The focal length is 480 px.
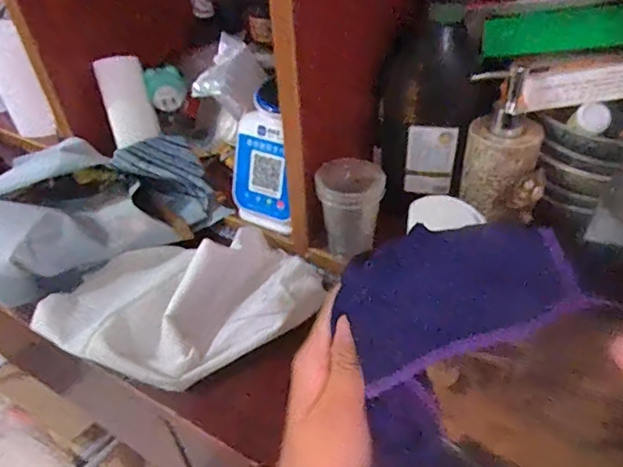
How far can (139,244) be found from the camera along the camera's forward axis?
538 millimetres

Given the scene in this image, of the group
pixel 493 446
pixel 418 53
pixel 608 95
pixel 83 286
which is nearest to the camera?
pixel 493 446

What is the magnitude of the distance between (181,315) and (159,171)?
0.217m

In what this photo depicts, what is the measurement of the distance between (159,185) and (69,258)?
0.404 ft

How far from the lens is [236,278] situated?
18.76 inches

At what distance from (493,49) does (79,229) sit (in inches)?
17.68

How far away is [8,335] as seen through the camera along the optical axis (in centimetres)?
137.9

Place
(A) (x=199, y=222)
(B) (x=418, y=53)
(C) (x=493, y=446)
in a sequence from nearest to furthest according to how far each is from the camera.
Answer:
(C) (x=493, y=446)
(B) (x=418, y=53)
(A) (x=199, y=222)

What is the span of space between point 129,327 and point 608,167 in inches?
17.87

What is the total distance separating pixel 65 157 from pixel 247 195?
0.725 feet

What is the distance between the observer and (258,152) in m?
0.529

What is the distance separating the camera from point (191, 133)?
711mm

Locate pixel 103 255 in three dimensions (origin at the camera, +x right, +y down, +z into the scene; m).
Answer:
(-0.217, 0.023, 0.526)

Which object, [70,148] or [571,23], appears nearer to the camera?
[571,23]

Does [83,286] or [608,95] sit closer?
[608,95]

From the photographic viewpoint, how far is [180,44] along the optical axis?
0.705m

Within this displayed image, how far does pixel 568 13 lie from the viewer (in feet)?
1.365

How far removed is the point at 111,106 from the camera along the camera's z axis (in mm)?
654

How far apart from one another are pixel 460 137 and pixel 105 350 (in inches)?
14.99

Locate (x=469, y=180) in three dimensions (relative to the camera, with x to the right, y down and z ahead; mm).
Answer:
(155, -52, 462)

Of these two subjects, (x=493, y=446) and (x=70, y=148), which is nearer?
(x=493, y=446)

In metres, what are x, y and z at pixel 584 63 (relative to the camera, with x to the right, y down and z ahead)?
(0.246, -0.154, 0.414)

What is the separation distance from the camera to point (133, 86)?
669 mm
